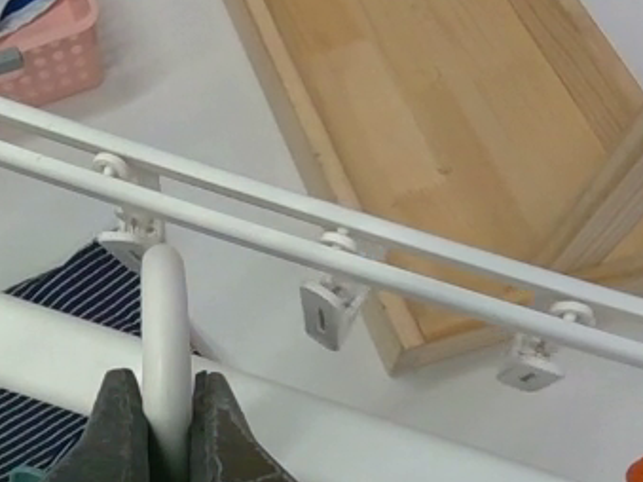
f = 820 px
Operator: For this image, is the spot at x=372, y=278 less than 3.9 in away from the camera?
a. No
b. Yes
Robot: a
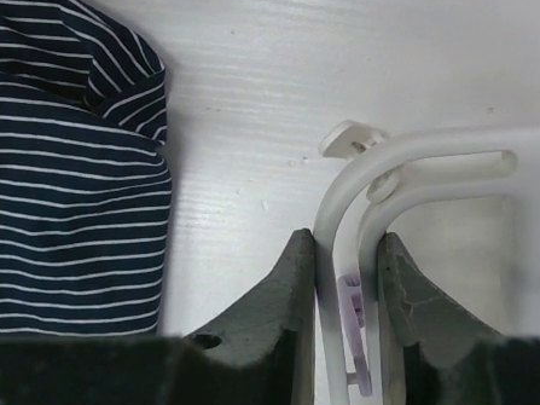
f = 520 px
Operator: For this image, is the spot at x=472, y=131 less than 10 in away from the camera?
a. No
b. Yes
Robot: b
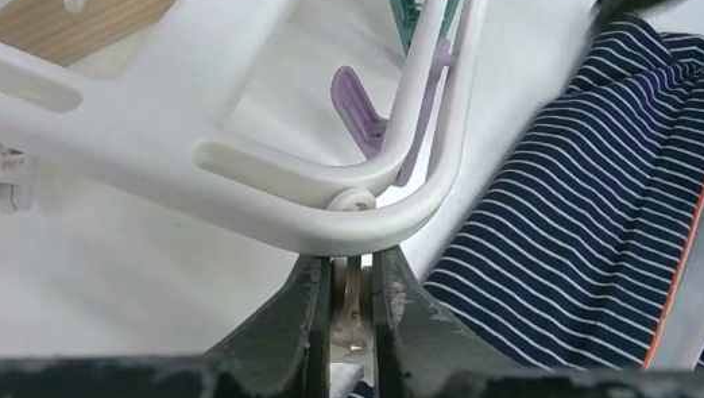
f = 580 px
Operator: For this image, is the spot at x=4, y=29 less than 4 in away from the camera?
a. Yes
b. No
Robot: b
